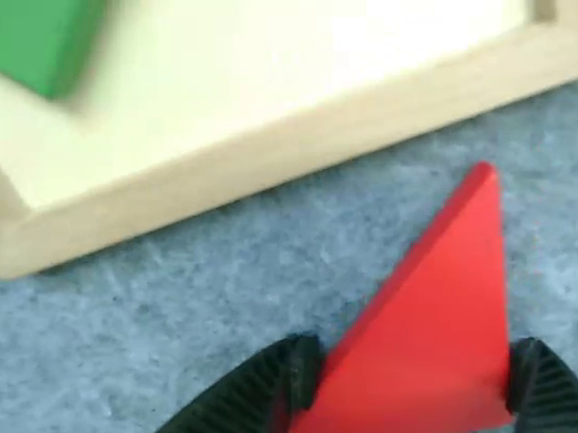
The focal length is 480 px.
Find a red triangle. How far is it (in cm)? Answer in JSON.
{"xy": [415, 374], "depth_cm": 10.5}
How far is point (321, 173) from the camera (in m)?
0.094
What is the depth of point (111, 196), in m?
0.088
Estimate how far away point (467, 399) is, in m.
0.108
